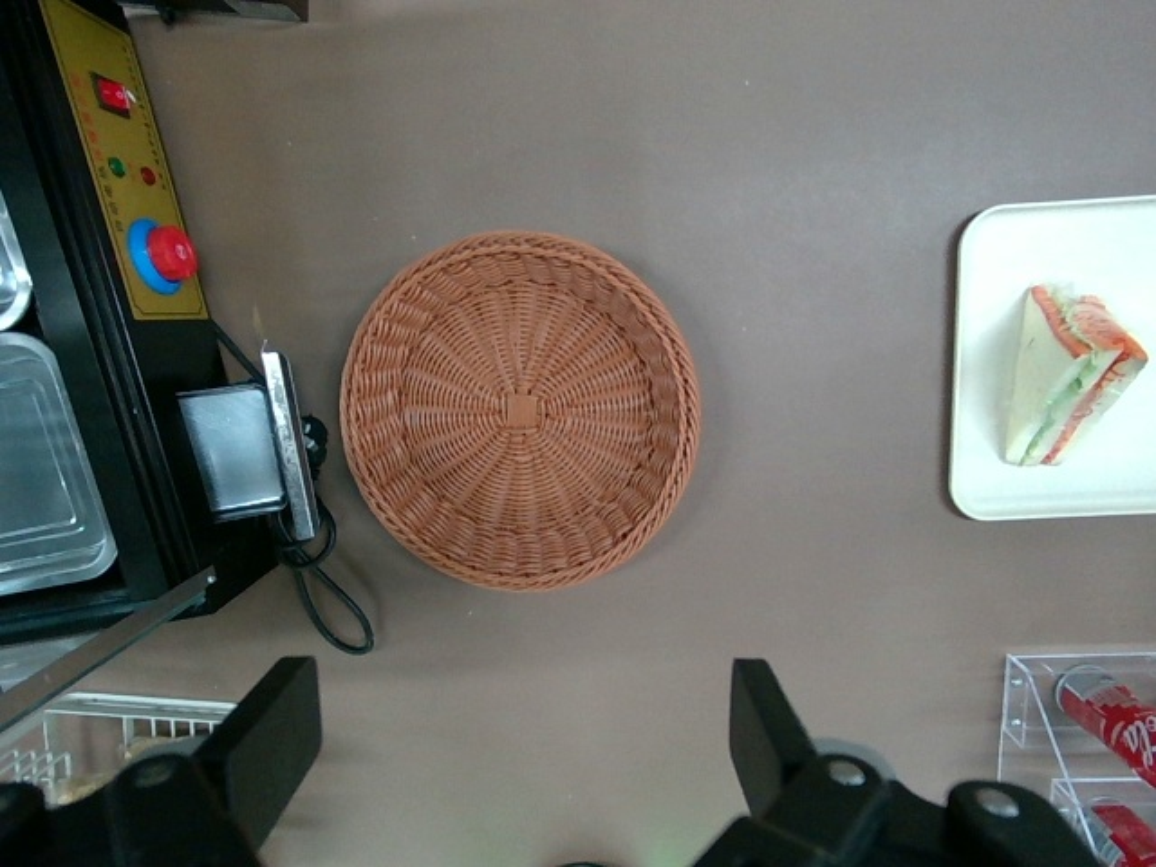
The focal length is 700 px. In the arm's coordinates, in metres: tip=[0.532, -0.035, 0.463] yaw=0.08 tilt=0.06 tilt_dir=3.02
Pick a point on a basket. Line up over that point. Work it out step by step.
Basket: at (521, 409)
Going straight down, the gripper lands at: (597, 424)
Offset right in the picture ≈ -0.065 m
Offset up in the picture ≈ 0.013 m
Picture right, in the arm's axes = (cos(yaw), sin(yaw)) = (cos(0.08), sin(0.08)) = (0.997, 0.080)
Picture up, in the arm's axes = (-sin(yaw), cos(yaw)) = (-0.080, 0.997)
Move = offset right * picture right + offset up * picture up = -0.065 * (0.997, 0.080) + 0.013 * (-0.080, 0.997) = (-0.066, 0.008) m
Target = tip + move = (0.532, -0.035) + (-0.066, 0.008) = (0.466, -0.027) m
Length of the move = sqrt((-0.066)^2 + 0.008^2) = 0.066 m
Lined up already (within 0.02 m)? 0.066 >= 0.02, so no
